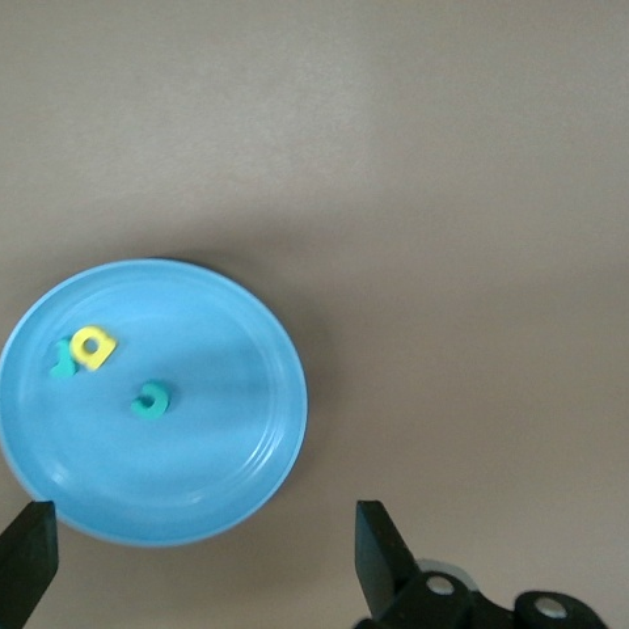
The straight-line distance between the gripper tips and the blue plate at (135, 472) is 20.8 centimetres.
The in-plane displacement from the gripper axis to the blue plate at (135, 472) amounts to 6.4 centimetres left and 6.2 centimetres down.
